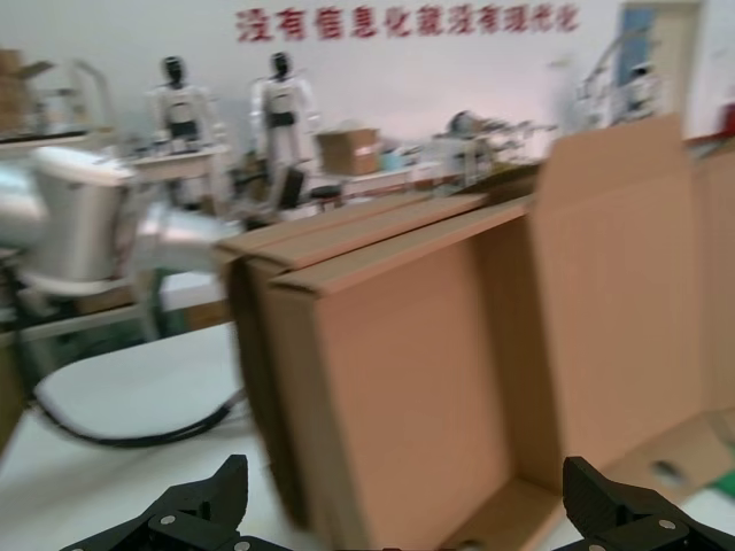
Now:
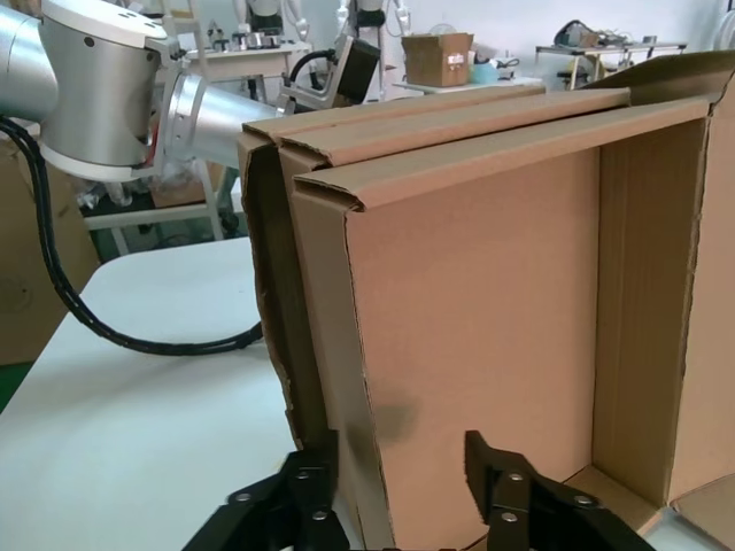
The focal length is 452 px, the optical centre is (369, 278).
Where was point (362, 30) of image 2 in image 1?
[275, 129]
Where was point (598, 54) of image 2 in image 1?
[485, 138]
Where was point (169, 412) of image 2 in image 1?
[147, 497]
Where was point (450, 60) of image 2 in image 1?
[359, 152]
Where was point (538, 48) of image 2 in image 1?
[435, 136]
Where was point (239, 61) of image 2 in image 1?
[160, 166]
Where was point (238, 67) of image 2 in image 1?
[159, 171]
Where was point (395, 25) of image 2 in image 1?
[305, 124]
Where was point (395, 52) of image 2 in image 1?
[307, 147]
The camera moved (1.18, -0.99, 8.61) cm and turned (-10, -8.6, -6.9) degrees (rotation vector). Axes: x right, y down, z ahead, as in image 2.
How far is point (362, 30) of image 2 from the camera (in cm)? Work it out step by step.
Match in image 1: (275, 129)
Lens distortion: small
Corrected for the turn = (275, 129) rotated by (10, 8.6, 6.9) degrees = (364, 32)
Disparity in x = 364 - 362 = 2 px, too small to triangulate
Depth by eye: about 361.0 cm
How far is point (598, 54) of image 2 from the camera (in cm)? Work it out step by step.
Match in image 1: (485, 138)
Lens distortion: small
Corrected for the turn = (485, 138) rotated by (10, 8.6, 6.9) degrees = (596, 56)
Disparity in x = 596 - 598 = -2 px, too small to triangulate
Depth by eye: about 392.1 cm
